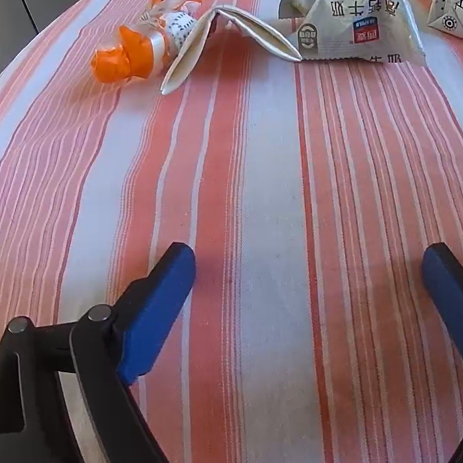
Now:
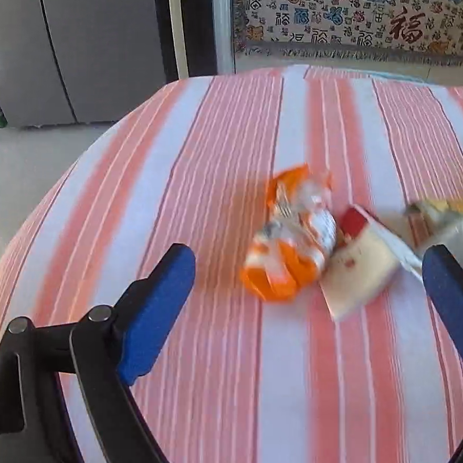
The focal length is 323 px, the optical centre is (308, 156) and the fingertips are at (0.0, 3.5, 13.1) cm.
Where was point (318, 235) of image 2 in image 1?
[166, 24]
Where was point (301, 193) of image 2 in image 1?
[163, 2]
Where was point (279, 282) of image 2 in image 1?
[108, 60]
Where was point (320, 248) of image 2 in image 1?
[162, 32]
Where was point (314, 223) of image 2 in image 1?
[165, 17]
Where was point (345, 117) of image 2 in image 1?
out of view
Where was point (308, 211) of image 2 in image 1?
[164, 11]
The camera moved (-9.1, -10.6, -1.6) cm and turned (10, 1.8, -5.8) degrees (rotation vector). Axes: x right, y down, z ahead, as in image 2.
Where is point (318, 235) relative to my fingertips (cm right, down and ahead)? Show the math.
Same point in image 1: (166, 24)
Lens distortion: too large to triangulate
Estimated depth ≈ 19.4 cm
Right of the camera ≈ 0.7 cm
Down from the camera ≈ 4.9 cm
Offset = (right, down, depth) − fingertips = (0.7, 4.9, 19.4) − (0.0, 3.5, 13.1) = (0.7, 1.4, 6.3) cm
Is that point where the fingertips would close? no
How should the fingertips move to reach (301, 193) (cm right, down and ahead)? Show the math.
Same point in image 1: (163, 2)
Lens distortion: too large to triangulate
Estimated depth ≈ 21.9 cm
Right of the camera = (x − centre x) × depth / focal length = (301 − 308) × 21.9 / 323 = -0.5 cm
Down from the camera = (y − centre y) × depth / focal length = (193 − 156) × 21.9 / 323 = 2.5 cm
Offset = (right, down, depth) − fingertips = (-0.5, 2.5, 21.9) − (0.0, 3.5, 13.1) = (-0.5, -1.0, 8.8) cm
Is that point where the fingertips would close? no
